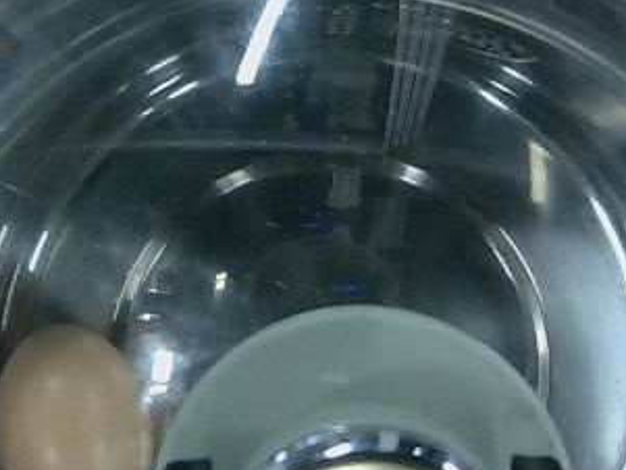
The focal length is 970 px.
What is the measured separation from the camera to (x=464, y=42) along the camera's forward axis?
21.8 cm

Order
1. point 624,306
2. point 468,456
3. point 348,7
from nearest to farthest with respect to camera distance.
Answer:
point 468,456
point 348,7
point 624,306

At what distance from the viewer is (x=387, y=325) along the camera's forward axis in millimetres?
167

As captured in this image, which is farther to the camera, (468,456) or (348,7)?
(348,7)

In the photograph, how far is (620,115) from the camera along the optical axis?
218 mm

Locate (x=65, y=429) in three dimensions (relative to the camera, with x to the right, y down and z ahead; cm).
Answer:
(-6.0, 4.7, 23.8)

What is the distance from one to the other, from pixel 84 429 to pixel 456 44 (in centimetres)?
12.9

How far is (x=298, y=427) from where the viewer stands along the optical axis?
0.500 feet

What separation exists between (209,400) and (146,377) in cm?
8.5

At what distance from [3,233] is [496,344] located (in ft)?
0.41

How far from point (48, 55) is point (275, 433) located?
102 mm

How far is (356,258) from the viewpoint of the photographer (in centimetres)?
25.0

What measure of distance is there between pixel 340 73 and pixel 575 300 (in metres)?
0.08

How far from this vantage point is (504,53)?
219 mm

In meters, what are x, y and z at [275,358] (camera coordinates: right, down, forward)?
(-0.006, 0.021, 0.165)

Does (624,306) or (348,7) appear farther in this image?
(624,306)

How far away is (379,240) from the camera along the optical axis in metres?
0.25

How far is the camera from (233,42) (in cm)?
21.9

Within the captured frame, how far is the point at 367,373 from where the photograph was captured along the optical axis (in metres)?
0.16

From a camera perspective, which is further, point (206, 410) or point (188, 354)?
point (188, 354)

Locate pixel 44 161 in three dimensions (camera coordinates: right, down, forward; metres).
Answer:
(-0.062, -0.017, 0.223)

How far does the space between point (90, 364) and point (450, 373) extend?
10.9cm

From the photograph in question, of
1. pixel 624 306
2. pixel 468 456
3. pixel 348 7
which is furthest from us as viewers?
pixel 624 306
